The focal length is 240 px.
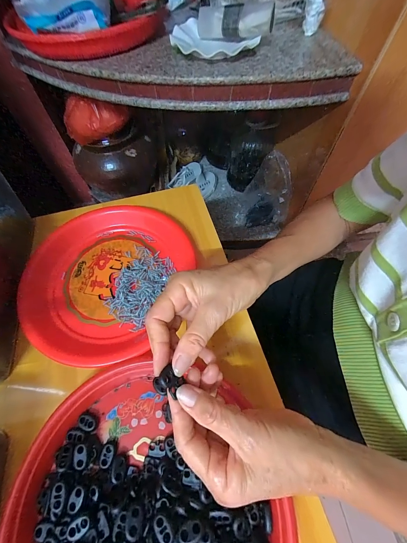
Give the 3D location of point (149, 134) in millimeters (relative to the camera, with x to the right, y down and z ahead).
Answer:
(-201, -504, 822)

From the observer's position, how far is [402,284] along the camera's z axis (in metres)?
0.24

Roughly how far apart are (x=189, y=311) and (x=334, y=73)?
52.6 cm

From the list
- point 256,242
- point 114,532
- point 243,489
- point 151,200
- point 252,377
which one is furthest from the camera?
point 256,242

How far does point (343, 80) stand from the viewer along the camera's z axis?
0.45m

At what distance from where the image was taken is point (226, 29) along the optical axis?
0.44 metres

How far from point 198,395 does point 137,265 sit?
0.647ft

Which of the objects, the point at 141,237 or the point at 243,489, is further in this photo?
the point at 141,237

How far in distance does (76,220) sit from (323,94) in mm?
528

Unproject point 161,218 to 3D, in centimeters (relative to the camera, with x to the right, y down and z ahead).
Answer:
(-6.7, -8.4, 35.7)

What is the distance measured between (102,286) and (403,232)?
1.131 ft

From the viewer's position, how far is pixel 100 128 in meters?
0.65

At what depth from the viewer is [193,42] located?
1.490 ft

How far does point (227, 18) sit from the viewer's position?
0.43 meters

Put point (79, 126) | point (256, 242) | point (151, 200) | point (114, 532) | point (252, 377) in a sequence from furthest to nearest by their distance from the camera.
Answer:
point (256, 242), point (79, 126), point (151, 200), point (252, 377), point (114, 532)

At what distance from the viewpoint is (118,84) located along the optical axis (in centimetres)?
44.2

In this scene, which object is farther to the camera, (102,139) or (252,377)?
(102,139)

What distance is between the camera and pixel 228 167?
962mm

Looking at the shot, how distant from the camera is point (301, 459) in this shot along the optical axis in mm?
174

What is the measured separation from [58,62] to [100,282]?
19.45 inches

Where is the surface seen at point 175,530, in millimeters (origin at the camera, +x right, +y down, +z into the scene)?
(-24, 207, 200)

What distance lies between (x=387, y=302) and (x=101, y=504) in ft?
1.10

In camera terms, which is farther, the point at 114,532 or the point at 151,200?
the point at 151,200
